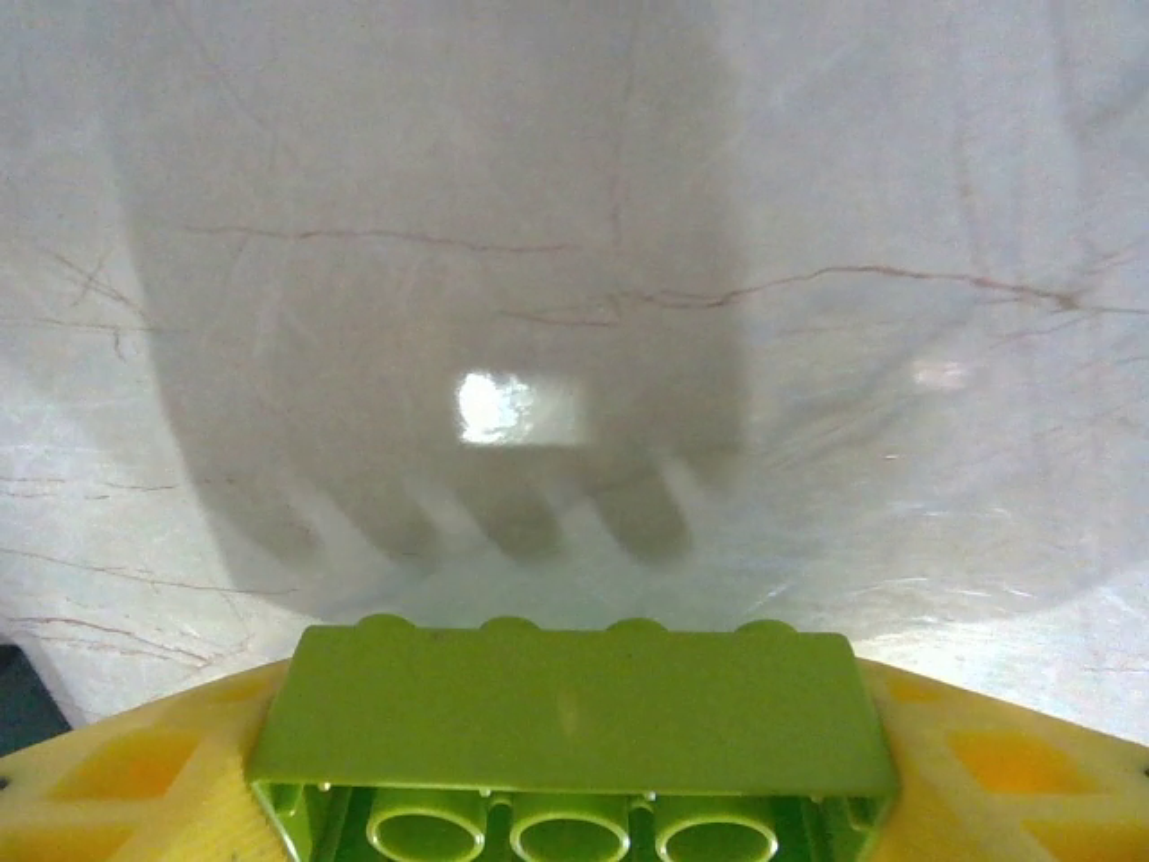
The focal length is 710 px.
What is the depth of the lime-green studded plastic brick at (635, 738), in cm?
7.3
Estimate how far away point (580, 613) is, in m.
0.099
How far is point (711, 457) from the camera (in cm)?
8.4
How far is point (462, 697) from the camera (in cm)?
7.3
